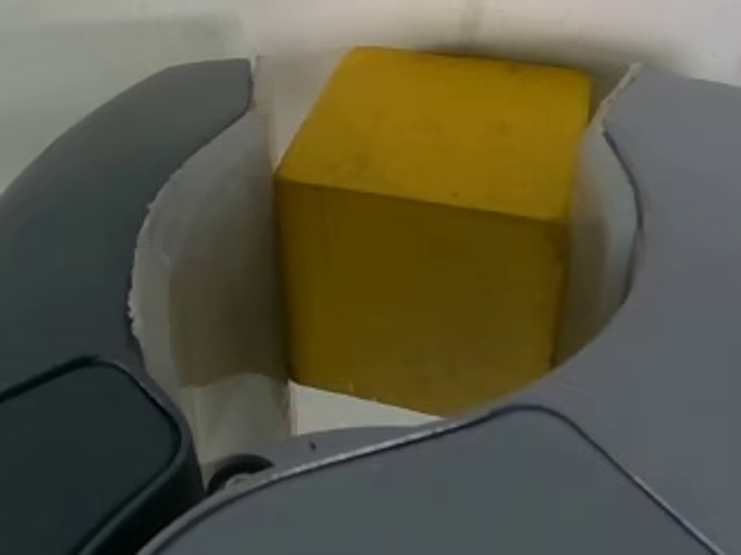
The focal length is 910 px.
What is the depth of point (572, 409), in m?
0.062
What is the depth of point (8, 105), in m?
0.181
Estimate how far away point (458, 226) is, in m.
0.107
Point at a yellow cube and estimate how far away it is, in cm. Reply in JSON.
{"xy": [428, 168], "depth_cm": 11.3}
